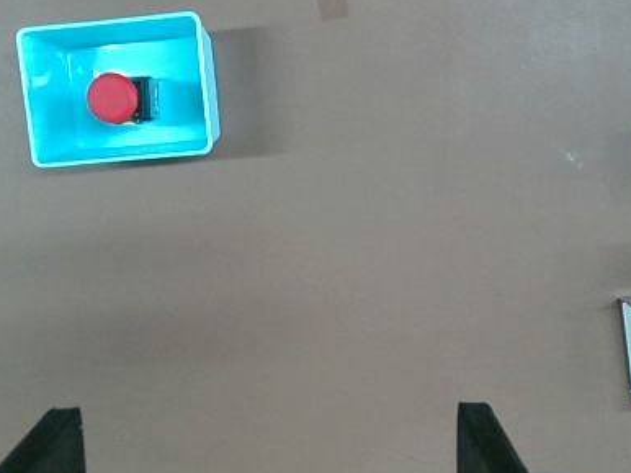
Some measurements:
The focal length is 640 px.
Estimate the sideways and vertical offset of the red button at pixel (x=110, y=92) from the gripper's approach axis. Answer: left by 0.143m, up by 0.101m
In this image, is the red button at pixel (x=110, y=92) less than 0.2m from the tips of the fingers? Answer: no
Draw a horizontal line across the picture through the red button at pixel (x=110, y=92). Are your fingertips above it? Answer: no
